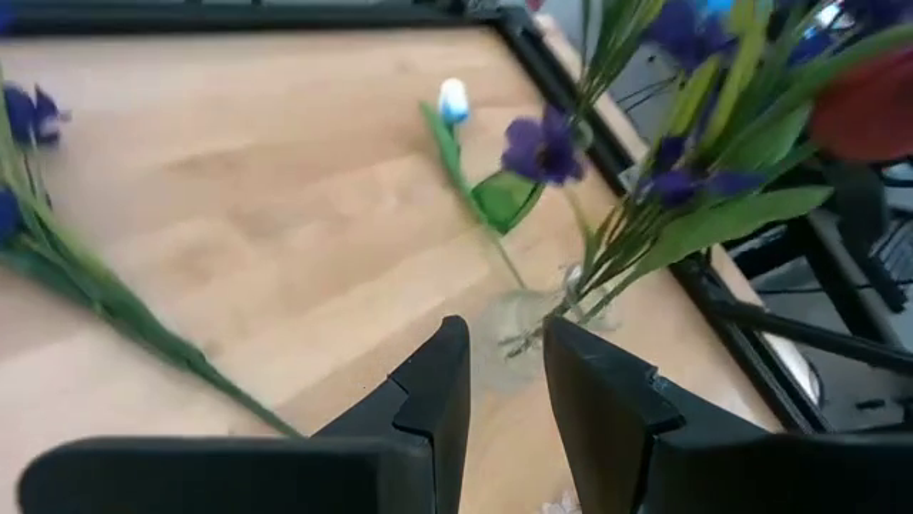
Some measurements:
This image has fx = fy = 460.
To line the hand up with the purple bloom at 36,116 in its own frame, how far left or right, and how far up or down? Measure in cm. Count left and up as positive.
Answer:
(28.3, 4.3)
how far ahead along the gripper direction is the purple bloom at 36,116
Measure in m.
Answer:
0.209
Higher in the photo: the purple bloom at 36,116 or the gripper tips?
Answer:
the purple bloom at 36,116
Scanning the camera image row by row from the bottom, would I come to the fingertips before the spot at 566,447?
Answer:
no
